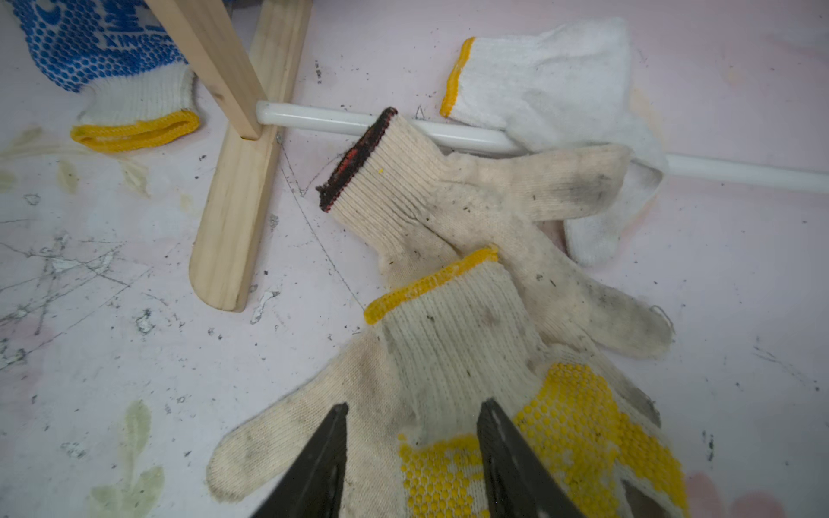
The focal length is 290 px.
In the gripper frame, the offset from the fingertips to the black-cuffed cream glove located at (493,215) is 4.2 cm right, 3.6 cm up and 8.3 cm forward.
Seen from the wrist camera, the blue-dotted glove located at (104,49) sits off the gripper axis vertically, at 11.6 cm up.
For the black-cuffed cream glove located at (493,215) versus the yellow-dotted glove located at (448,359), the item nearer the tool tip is the yellow-dotted glove.
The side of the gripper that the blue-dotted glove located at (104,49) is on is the left.
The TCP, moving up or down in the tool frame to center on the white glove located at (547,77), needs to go 9.9 cm up.
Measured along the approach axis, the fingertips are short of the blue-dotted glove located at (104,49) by 17.1 cm.
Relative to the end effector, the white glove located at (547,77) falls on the right.
